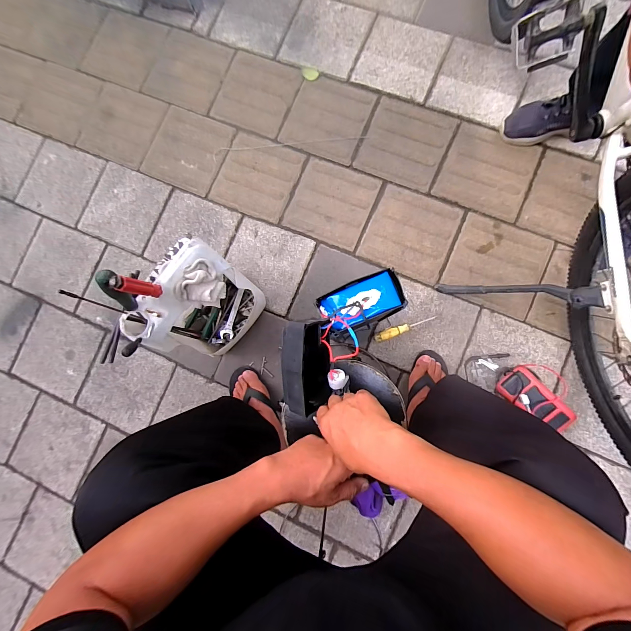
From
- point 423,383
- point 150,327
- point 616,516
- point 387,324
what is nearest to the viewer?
point 616,516

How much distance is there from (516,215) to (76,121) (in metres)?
1.421

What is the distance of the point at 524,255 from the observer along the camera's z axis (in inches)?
32.29

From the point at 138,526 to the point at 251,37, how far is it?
128.9 cm

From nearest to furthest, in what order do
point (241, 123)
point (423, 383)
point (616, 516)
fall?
point (616, 516) < point (423, 383) < point (241, 123)

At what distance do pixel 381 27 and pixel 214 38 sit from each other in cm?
53.6

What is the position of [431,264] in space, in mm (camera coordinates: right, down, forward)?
(334, -148, 840)

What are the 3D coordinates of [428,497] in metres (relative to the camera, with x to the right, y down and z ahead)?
(0.122, 0.197, 0.315)

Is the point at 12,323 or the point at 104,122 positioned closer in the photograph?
the point at 12,323

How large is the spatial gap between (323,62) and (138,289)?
3.026 ft

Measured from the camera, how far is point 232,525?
0.359m

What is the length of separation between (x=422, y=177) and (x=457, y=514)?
84.8 centimetres

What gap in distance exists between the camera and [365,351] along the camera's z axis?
830 mm

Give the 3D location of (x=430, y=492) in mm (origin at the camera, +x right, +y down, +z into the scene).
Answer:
(125, 192, 315)

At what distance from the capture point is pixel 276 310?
85.5 centimetres

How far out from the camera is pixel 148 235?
0.920m

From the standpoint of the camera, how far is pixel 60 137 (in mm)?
979

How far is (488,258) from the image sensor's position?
830 mm

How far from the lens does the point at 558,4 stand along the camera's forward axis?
0.437 m

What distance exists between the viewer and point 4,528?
2.729 feet

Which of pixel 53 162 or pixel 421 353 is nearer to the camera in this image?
pixel 421 353

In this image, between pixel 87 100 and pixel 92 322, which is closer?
pixel 92 322

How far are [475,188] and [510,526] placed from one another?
0.842 m
